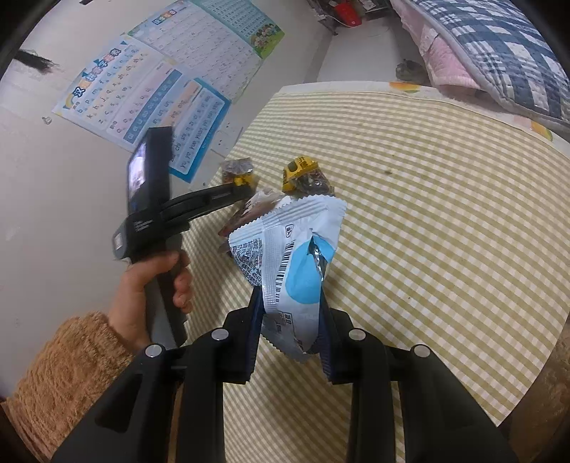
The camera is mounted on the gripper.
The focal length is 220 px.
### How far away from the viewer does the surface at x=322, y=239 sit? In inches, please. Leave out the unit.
3.8

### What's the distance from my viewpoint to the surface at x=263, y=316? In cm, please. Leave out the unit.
10.2

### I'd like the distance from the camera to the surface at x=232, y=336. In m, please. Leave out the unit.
0.077

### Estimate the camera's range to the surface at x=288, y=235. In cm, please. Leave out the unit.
10.3

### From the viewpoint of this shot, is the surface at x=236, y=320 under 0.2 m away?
yes

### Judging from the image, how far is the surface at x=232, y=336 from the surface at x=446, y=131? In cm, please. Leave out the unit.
24.1

